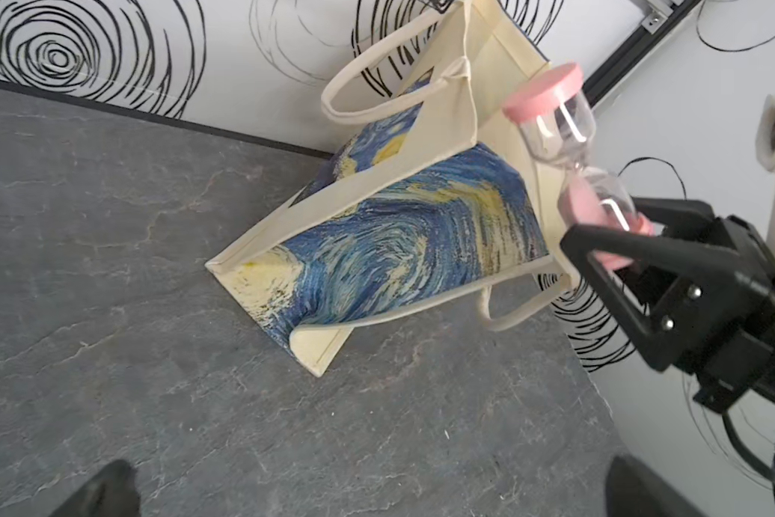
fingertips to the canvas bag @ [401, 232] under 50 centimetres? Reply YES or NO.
YES

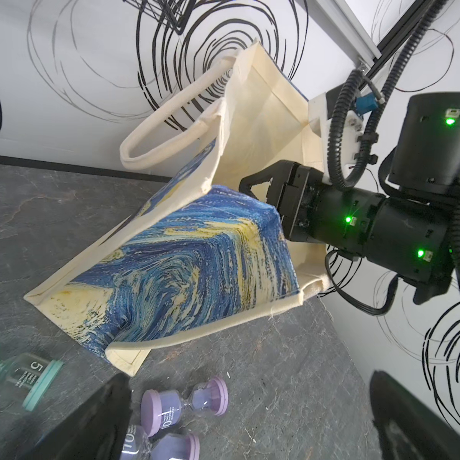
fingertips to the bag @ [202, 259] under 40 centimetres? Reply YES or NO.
YES

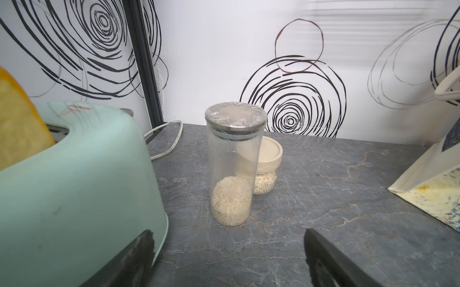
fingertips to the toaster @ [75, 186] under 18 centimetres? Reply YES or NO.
YES

